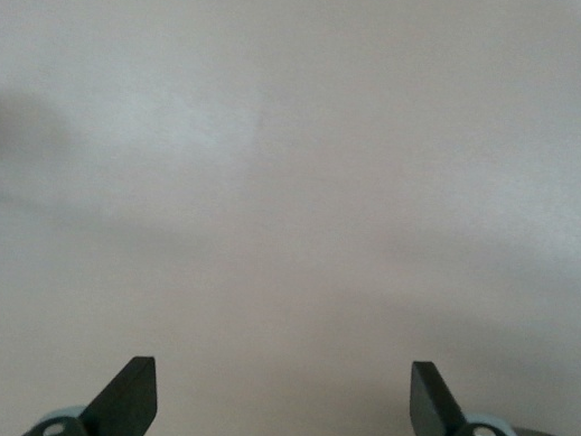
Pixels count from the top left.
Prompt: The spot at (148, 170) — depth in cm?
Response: 48.6 centimeters

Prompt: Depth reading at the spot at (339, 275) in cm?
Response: 47.4 centimeters

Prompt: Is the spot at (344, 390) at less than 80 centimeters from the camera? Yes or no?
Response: Yes

